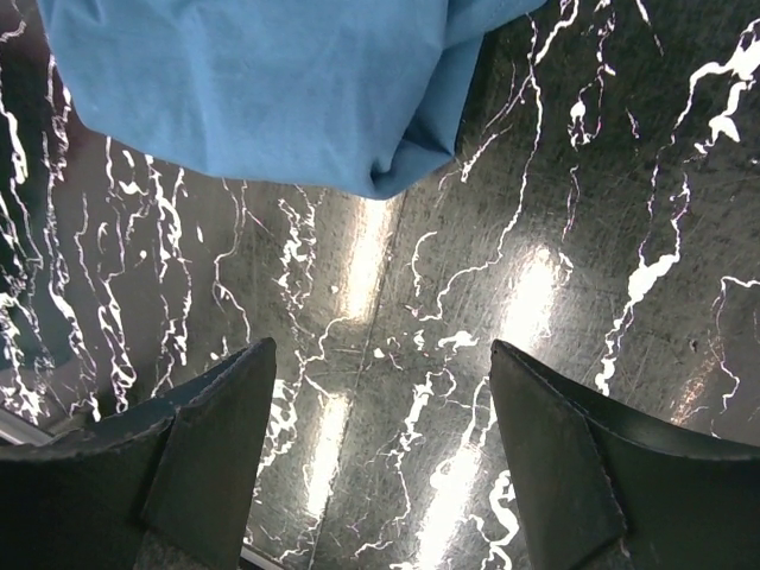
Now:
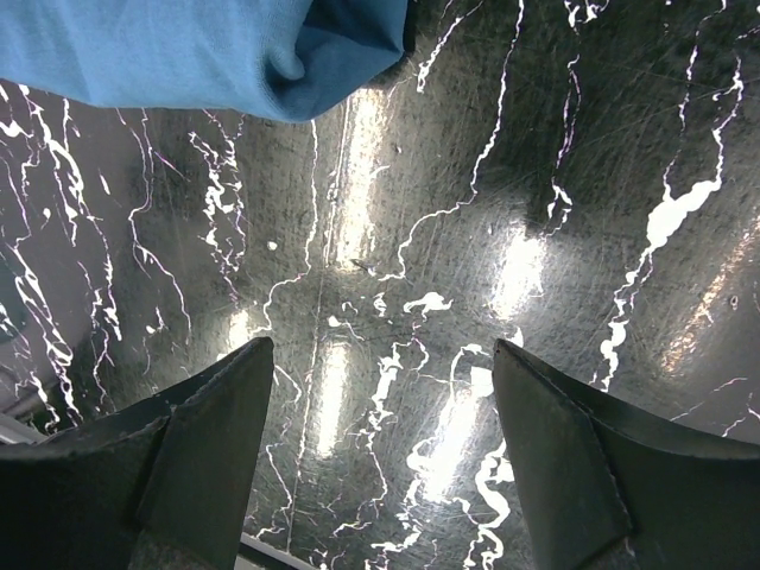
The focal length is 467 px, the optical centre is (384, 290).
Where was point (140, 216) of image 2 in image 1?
[225, 260]
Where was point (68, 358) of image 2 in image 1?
[130, 380]
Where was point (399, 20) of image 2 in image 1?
[453, 134]
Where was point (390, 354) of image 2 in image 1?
[423, 382]
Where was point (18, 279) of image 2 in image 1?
[102, 308]
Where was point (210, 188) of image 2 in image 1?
[289, 241]
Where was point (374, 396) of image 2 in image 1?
[407, 419]
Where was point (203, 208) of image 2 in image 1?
[280, 256]
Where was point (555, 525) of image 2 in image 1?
on the gripper
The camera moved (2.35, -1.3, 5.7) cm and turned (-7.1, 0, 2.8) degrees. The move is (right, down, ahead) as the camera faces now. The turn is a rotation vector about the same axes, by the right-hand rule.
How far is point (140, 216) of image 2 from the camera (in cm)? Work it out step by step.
In image 1: (225, 260)
Lens distortion: small
Corrected for the turn = (225, 260) rotated by (7.1, 0, -2.8) degrees = (220, 209)
Shift in x = 220 − 140 = 80 px
Pixels from centre = 220 − 384 = -164 px
Depth = (focal length × move right − pixels from centre × move ahead) ÷ shift = (467 × 2.35 − (-164) × 5.7) ÷ 80 = (1097.45 − (-934.8)) ÷ 80 = 2032.25 ÷ 80 = 25.4 cm
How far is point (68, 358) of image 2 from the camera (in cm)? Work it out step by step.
In image 1: (130, 380)
Lens distortion: small
Corrected for the turn = (130, 380) rotated by (7.1, 0, -2.8) degrees = (138, 333)
Shift in x = 138 − 68 = 70 px
Pixels from centre = 138 − 384 = -246 px
Depth = (focal length × move right − pixels from centre × move ahead) ÷ shift = (467 × 2.35 − (-246) × 5.7) ÷ 70 = (1097.45 − (-1402.2)) ÷ 70 = 2499.65 ÷ 70 = 35.7 cm
